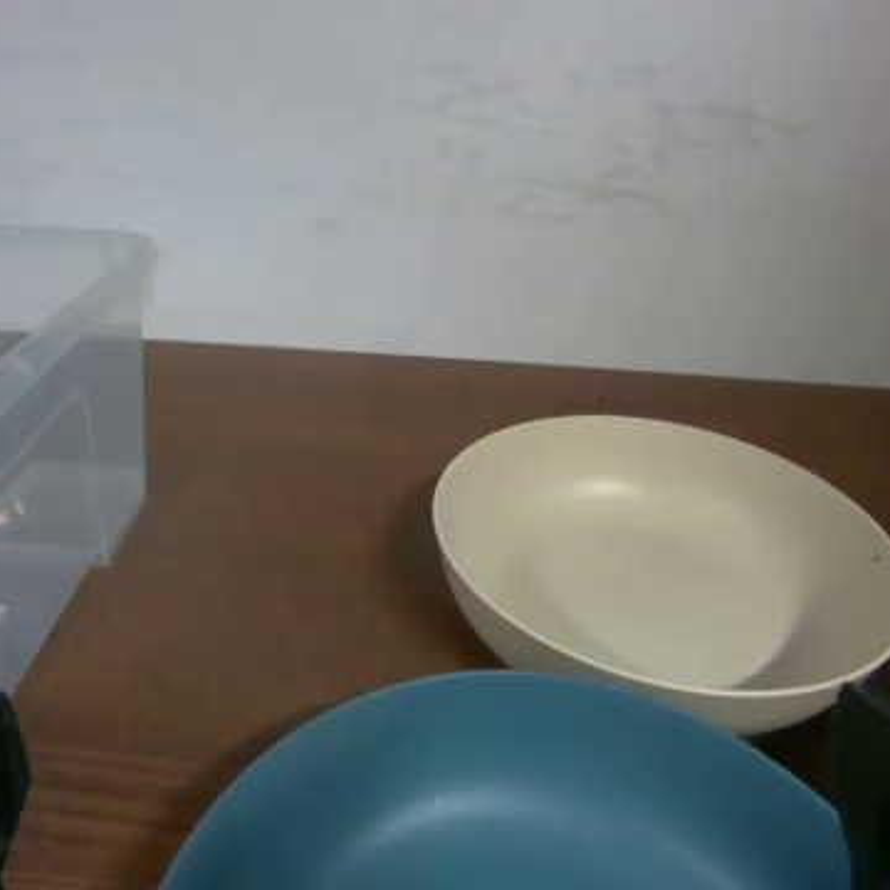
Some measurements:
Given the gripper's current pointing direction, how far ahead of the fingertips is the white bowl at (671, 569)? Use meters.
Approximately 0.268 meters
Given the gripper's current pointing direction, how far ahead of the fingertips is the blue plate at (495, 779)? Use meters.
Approximately 0.126 meters
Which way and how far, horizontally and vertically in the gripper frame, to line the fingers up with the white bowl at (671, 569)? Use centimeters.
Right 13.0 centimeters, then down 15.3 centimeters
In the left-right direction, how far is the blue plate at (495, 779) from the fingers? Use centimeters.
Right 2.9 centimeters
